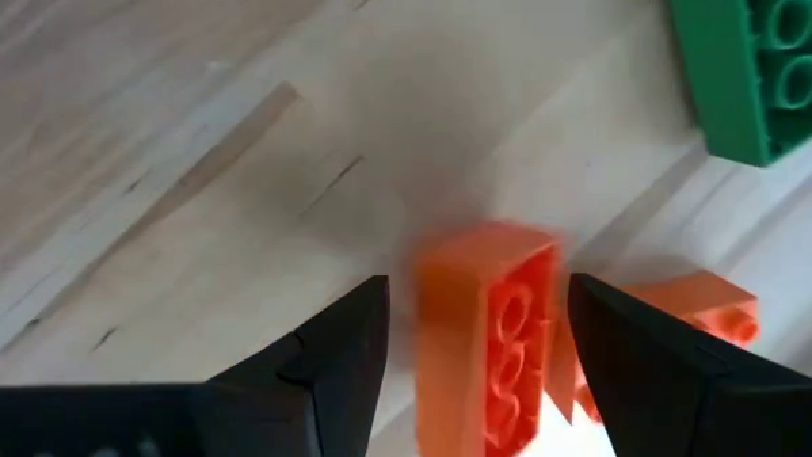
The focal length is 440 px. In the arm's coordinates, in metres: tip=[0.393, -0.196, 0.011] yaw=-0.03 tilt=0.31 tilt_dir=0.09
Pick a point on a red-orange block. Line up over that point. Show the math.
Red-orange block: pixel (485, 336)
Where the gripper would land: (484, 290)
Offset right in the picture ~ -0.004 m
Offset up in the picture ~ -0.006 m
Picture right, in the arm's axes = (cos(yaw), sin(yaw)) = (cos(-0.03), sin(-0.03)) = (1.000, -0.030)
Picture up, in the arm's axes = (-sin(yaw), cos(yaw)) = (0.030, 1.000)
Move = offset right * picture right + offset up * picture up = -0.004 * (1.000, -0.030) + (-0.006) * (0.030, 1.000) = (-0.004, -0.006) m
New position = tip + move = (0.393, -0.196) + (-0.004, -0.006) = (0.389, -0.202) m
Distance to move = sqrt((-0.004)**2 + (-0.006)**2) = 0.007 m
Lined up before the move (within 0.02 m)? 0.007 < 0.02, so yes
